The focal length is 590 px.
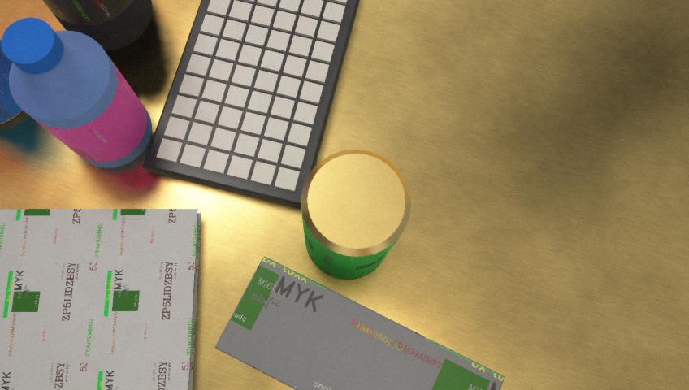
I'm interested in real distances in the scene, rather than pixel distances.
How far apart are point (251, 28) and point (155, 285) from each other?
0.730ft

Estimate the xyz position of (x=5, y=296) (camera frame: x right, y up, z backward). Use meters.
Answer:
(-0.247, -0.074, -0.427)

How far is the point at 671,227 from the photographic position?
478 mm

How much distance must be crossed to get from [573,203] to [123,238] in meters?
0.357

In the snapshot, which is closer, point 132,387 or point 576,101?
point 132,387

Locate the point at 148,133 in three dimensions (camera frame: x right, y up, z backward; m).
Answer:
(-0.158, 0.049, -0.472)

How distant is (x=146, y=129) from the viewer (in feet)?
1.532

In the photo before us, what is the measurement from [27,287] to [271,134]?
21.3 centimetres

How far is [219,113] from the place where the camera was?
47.2 centimetres

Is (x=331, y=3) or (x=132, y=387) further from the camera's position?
(x=331, y=3)

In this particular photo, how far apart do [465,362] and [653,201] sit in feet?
0.792

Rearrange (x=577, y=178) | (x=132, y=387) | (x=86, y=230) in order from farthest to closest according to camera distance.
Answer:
(x=577, y=178), (x=86, y=230), (x=132, y=387)

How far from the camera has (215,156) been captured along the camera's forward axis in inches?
18.08

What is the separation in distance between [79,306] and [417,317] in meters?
0.251

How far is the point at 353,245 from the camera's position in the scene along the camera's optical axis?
0.339m

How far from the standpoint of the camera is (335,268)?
1.324ft

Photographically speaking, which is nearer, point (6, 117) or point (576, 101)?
point (6, 117)

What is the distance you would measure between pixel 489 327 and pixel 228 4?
1.110 feet

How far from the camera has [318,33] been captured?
19.32 inches

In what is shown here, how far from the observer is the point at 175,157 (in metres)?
0.458

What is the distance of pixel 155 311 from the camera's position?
42.9 centimetres

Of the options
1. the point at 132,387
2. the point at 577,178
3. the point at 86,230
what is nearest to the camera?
the point at 132,387

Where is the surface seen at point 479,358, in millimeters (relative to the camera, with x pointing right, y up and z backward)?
(102, -124, -445)
